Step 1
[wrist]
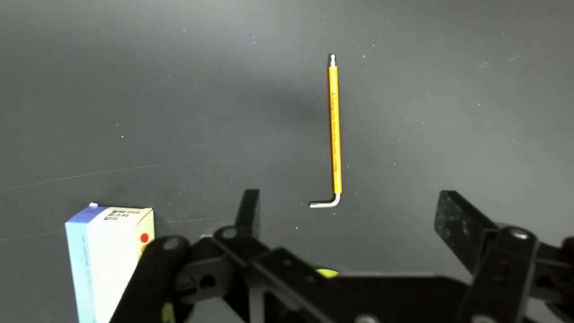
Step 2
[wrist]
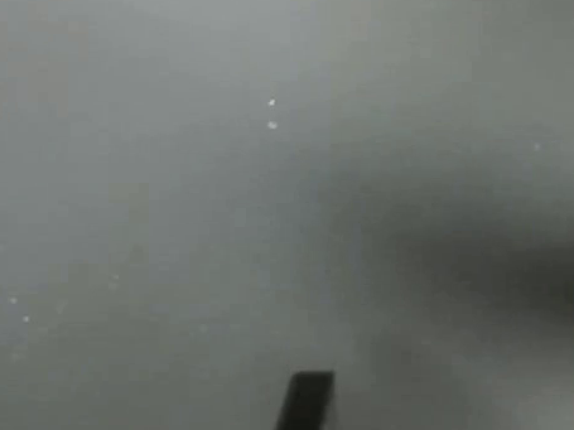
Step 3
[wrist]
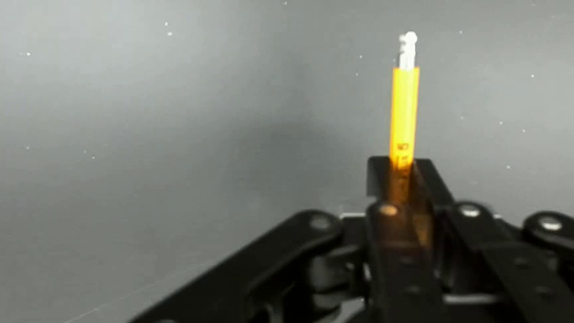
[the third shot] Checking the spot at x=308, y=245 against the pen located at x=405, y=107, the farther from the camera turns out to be the pen located at x=405, y=107.
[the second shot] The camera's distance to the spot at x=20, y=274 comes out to 229 mm.
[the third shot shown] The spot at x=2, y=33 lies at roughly 241 mm from the camera.
